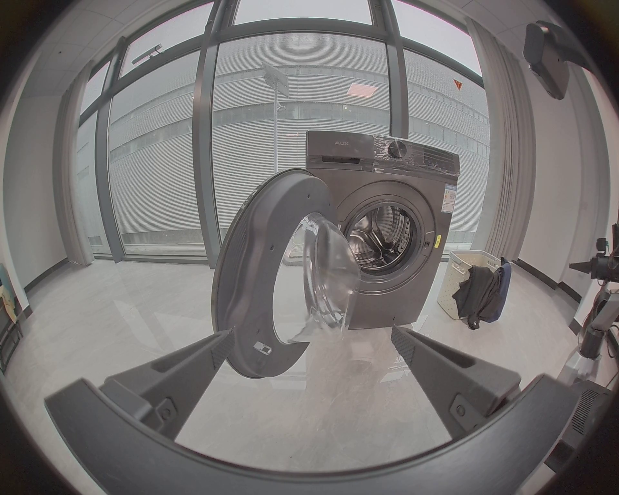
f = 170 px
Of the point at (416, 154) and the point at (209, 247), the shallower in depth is the point at (416, 154).
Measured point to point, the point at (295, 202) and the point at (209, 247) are 127 cm apart.
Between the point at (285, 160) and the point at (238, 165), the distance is 37 cm.
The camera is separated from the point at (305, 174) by 30 cm.
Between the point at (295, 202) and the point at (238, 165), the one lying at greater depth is the point at (238, 165).
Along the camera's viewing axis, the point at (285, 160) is 116 cm out.
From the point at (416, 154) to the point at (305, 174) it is 44 cm.
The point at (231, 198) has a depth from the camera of 127 cm.
